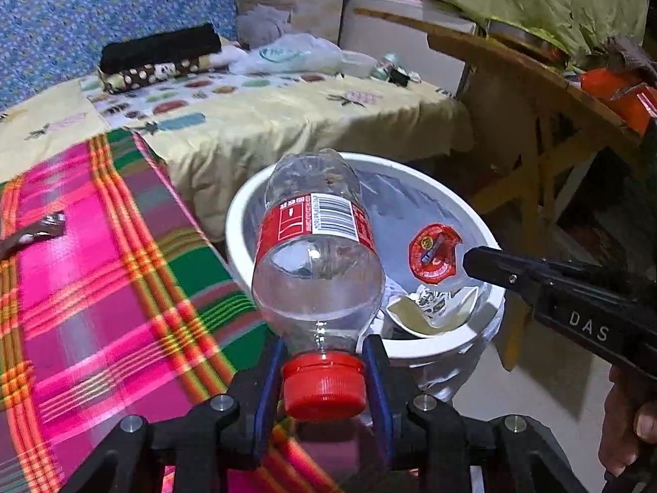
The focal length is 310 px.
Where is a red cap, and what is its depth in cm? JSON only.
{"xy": [325, 386], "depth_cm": 9.5}
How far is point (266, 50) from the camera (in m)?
0.859
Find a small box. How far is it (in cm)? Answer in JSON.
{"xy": [297, 9], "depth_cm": 86.0}
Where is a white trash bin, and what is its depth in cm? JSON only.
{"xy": [402, 200], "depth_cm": 34.6}
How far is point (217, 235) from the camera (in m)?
0.588
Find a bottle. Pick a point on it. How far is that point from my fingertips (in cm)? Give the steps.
Where the fingertips would meet: at (321, 345), depth ≈ 13.1 cm
Bottle: at (319, 275), depth ≈ 11.6 cm
Forward = object depth - fingertip depth = 11.6 - 13.1 = -1.5 cm
Right of the fingertips ≈ -0.1 cm
Down from the fingertips ≈ -3.1 cm
Straight-line distance = √(forward² + right² + down²) = √((-1.5)² + (-0.1)² + (-3.1)²) = 3.4 cm
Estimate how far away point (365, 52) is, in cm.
111.0
